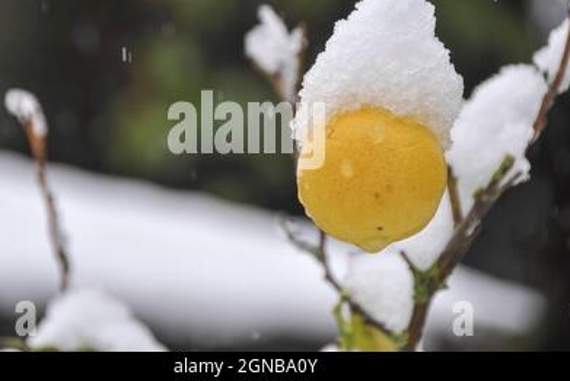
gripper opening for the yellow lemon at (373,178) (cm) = 6.6
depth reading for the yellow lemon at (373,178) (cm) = 68.2
